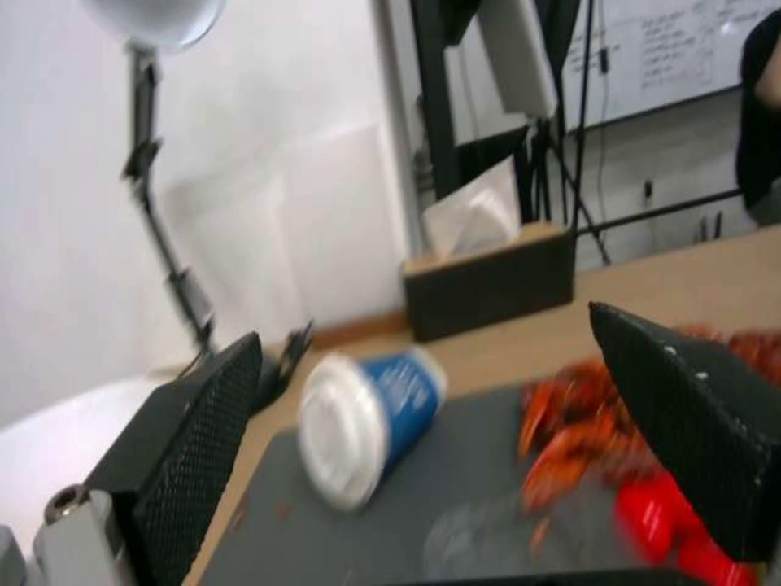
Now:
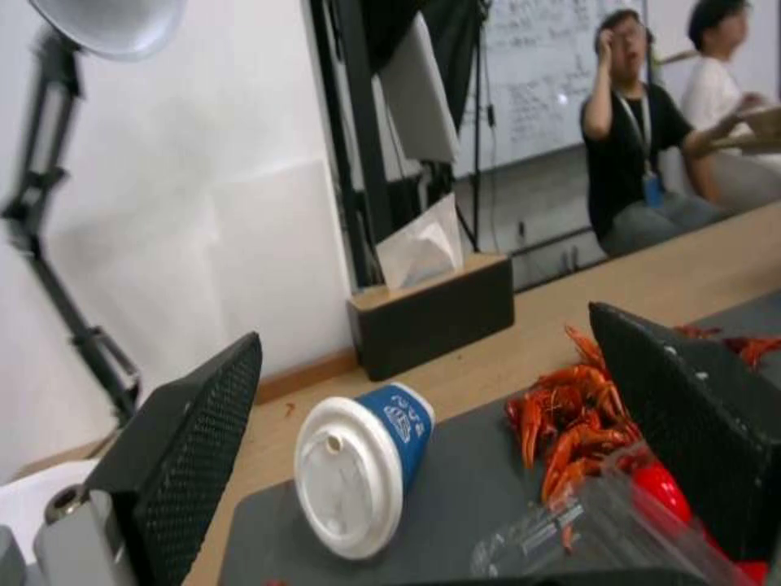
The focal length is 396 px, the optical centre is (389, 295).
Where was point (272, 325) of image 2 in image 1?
[333, 279]
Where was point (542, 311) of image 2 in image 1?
[609, 292]
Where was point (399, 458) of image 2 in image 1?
[385, 426]
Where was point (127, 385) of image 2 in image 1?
[203, 322]
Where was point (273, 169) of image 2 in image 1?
[336, 133]
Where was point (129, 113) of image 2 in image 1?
[217, 85]
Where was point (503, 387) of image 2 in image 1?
[536, 369]
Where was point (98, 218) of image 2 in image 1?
[195, 176]
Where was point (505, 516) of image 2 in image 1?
[489, 497]
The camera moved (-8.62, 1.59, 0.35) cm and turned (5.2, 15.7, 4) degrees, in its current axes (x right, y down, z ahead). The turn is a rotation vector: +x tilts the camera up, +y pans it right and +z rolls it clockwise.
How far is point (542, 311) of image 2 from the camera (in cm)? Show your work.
In image 1: (609, 292)
Lens distortion: small
With the camera's turn undone = (609, 292) rotated by (-5.2, -15.7, -4) degrees = (484, 316)
Shift in x = 484 - 542 = -58 px
Pixels from centre = 484 - 389 = 95 px
Depth = (focal length × move right - pixels from centre × move ahead) / shift = (396 × (-8.62) - 95 × 0.35) / (-58) = (-3413.52 - 33.25) / (-58) = -3446.77 / (-58) = 59.4 cm
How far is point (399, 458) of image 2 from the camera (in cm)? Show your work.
In image 1: (385, 426)
Lens distortion: small, but non-square pixels can throw off triangulation
Depth by eye ≈ 28.0 cm
